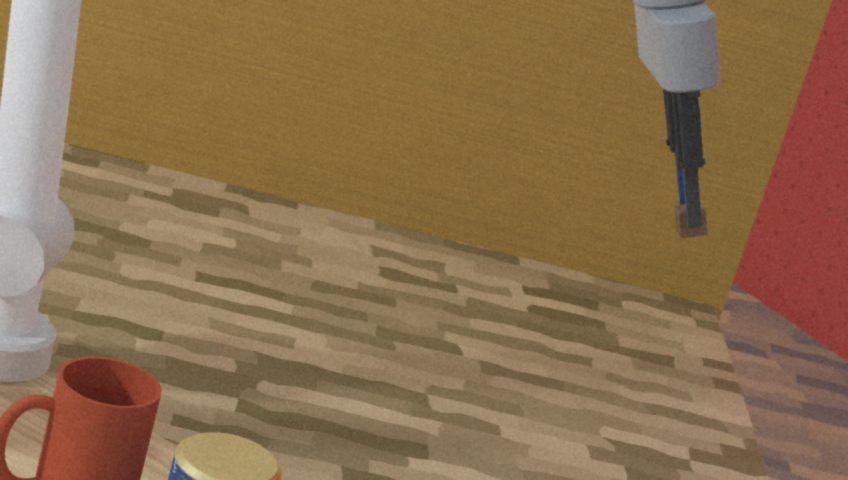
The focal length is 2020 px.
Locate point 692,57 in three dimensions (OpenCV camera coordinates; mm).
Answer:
(185, -126, 1392)

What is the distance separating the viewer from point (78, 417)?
1378 millimetres

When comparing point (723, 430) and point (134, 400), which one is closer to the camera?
point (134, 400)

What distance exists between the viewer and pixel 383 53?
81.60 inches

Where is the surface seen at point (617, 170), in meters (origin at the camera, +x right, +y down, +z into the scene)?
(0.203, -0.073, 2.119)

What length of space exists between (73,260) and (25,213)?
0.291 meters

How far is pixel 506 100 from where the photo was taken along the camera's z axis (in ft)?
6.860

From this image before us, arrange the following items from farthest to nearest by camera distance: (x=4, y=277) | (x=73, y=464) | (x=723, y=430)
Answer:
(x=723, y=430), (x=4, y=277), (x=73, y=464)

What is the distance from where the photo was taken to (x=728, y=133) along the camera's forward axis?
2.103 meters

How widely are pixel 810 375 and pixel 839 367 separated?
0.113 metres

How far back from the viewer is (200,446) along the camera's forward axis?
1362mm

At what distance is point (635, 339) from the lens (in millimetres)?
2030

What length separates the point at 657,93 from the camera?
2087 millimetres

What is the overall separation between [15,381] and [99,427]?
0.245 m

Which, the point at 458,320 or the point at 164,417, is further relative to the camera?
the point at 458,320

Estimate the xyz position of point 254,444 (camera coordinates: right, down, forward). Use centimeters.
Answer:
(-11.6, 14.0, 138.4)

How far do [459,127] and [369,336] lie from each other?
325 mm

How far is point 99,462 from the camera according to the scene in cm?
138.9

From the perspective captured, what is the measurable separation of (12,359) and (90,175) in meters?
0.484

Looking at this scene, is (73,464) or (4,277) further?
(4,277)

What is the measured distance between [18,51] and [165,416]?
0.318 meters

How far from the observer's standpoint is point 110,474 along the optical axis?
1396 millimetres

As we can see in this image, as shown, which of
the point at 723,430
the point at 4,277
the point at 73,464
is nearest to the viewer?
the point at 73,464
